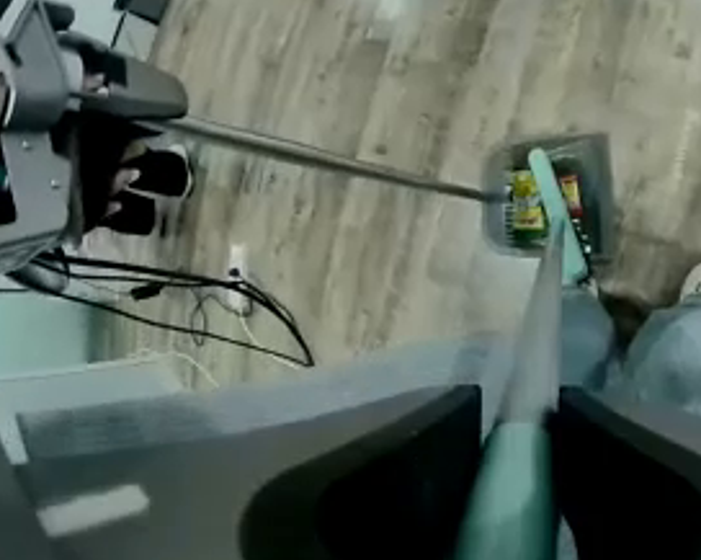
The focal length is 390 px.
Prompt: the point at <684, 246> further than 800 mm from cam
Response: No.

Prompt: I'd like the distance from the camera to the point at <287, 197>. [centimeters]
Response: It's roughly 127.7 cm from the lens.

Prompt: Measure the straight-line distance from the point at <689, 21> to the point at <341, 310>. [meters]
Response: Approximately 1.099 m.

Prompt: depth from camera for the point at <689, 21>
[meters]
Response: Somewhere near 0.440 m.

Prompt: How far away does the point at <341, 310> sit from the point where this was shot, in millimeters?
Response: Around 1133 mm.

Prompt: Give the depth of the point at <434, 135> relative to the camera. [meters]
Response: Close to 0.880 m.

